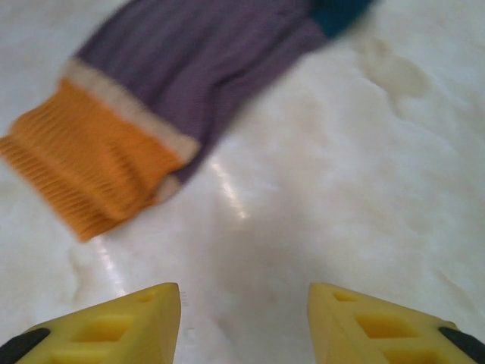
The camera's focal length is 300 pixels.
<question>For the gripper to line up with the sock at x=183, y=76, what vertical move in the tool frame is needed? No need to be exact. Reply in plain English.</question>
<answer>Roughly 2 inches up.</answer>
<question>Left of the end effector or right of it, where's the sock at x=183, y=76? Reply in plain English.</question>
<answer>That's left.</answer>
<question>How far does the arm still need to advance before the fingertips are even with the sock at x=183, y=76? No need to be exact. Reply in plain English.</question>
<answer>It's 3 inches.</answer>
